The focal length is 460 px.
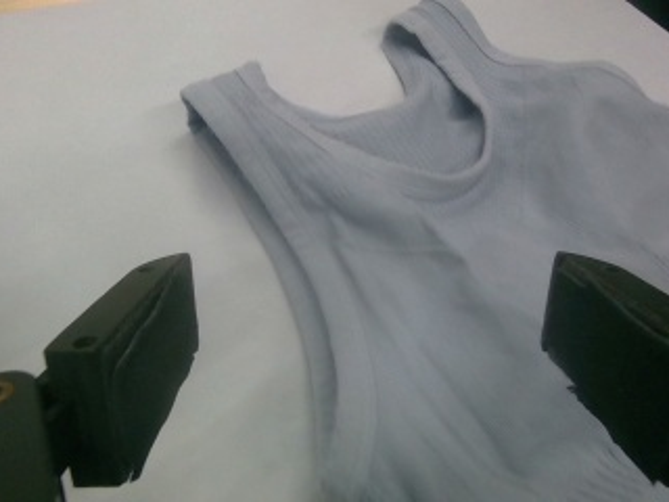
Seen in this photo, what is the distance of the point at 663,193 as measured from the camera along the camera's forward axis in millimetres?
289

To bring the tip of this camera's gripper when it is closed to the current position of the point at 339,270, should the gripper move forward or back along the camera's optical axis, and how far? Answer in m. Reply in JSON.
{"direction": "forward", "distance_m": 0.097}

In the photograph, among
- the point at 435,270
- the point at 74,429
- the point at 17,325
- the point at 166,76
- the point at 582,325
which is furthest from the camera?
the point at 166,76

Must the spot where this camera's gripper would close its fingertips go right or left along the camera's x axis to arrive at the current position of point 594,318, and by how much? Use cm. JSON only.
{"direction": "right", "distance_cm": 3.9}

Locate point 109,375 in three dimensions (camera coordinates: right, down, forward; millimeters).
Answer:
(-32, 18, 64)

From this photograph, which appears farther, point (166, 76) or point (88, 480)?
point (166, 76)

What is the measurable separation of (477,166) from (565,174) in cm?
6.2

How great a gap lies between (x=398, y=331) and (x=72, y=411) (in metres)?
0.154

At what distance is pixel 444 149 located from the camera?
271 millimetres

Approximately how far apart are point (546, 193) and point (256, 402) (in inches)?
8.09

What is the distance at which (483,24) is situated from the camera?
36.5cm

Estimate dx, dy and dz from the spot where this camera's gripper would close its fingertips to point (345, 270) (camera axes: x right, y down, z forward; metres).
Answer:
(-0.002, 0.002, 0.098)

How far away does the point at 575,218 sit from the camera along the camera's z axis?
10.39 inches

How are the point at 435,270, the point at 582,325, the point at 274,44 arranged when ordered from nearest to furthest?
1. the point at 582,325
2. the point at 435,270
3. the point at 274,44

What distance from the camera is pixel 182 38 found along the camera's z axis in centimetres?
27.0

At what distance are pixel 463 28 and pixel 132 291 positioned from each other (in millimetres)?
325

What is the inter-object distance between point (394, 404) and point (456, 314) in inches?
2.14

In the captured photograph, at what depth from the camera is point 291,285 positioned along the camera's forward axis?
205 millimetres

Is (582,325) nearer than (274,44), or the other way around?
(582,325)

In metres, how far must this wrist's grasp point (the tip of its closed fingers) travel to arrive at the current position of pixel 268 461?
0.092

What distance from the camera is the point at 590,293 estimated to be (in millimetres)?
82

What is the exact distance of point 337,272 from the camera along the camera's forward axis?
0.209 m

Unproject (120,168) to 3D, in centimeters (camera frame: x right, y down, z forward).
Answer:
(-10.2, -3.9, 21.4)

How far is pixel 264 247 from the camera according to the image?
0.693 ft

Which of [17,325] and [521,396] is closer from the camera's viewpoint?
[17,325]

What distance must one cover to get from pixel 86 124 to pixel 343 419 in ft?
0.610

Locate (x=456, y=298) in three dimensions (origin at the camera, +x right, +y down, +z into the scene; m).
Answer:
(0.058, 0.022, 0.216)
